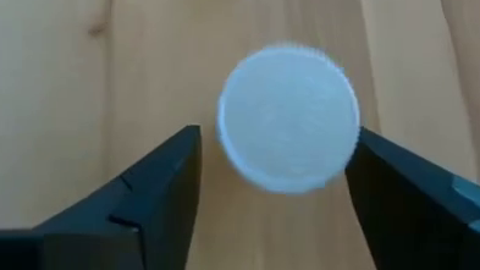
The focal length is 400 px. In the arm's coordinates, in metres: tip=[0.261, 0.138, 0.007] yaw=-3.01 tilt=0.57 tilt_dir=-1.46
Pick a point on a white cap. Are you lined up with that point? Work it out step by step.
White cap: pixel (290, 120)
Going straight down, the gripper lands at: (283, 152)
Offset right in the picture ≈ -0.003 m
Offset up in the picture ≈ 0.004 m
Picture right, in the arm's axes = (cos(yaw), sin(yaw)) = (cos(-3.01), sin(-3.01)) = (-0.991, -0.131)
Picture up, in the arm's axes = (-sin(yaw), cos(yaw)) = (0.131, -0.991)
Move = offset right * picture right + offset up * picture up = -0.003 * (-0.991, -0.131) + 0.004 * (0.131, -0.991) = (0.003, -0.004) m
Target = tip + move = (0.261, 0.138) + (0.003, -0.004) = (0.264, 0.134) m
Distance to move = sqrt(0.003^2 + (-0.004)^2) = 0.005 m
Lined up (within 0.02 m)? 0.005 < 0.02, so yes
